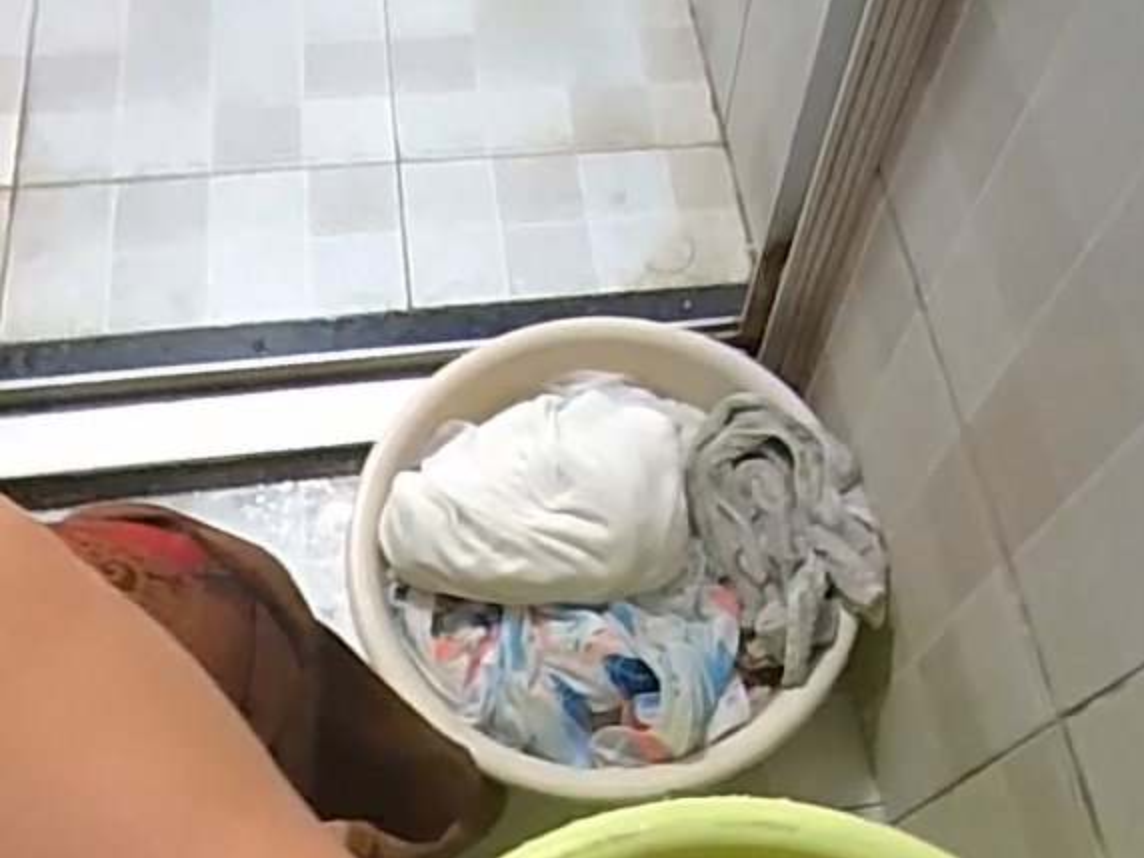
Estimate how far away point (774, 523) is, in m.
0.679
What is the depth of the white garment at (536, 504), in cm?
68.4
